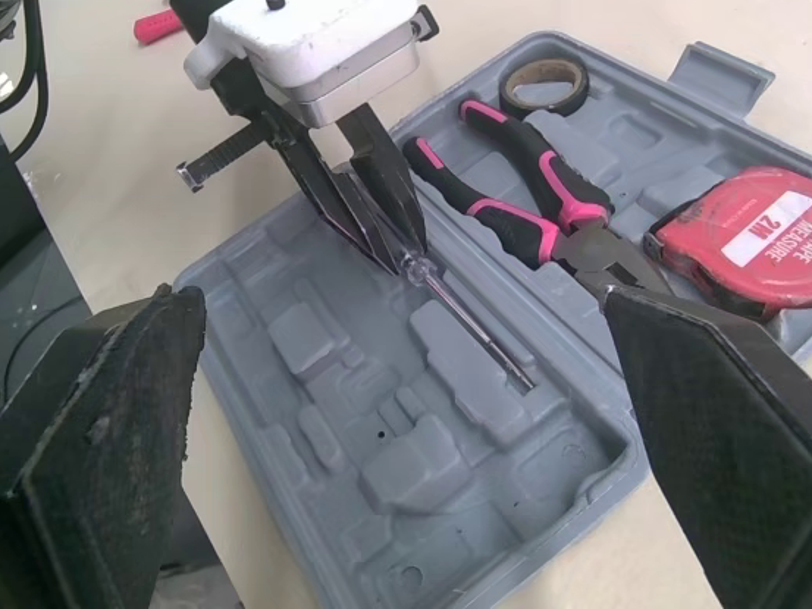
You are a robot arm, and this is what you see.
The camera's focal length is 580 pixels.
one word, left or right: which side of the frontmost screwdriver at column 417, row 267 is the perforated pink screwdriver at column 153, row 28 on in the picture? Left.
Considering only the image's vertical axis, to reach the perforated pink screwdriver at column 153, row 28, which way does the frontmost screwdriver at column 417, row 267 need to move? Up.
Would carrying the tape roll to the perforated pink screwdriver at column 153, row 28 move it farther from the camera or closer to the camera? Farther.
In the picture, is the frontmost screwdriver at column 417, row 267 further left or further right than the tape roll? Left.
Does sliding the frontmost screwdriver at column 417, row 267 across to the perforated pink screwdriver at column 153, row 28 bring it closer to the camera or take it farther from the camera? Farther.
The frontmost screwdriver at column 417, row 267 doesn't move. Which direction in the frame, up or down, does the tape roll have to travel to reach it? Down.
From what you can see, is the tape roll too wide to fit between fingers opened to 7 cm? No.
